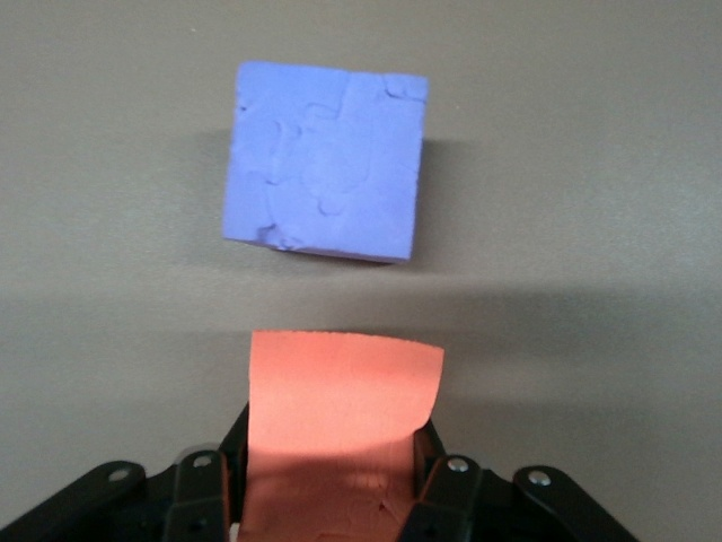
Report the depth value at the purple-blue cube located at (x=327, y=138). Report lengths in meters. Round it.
0.14 meters

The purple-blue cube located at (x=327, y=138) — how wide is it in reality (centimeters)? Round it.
6 centimeters

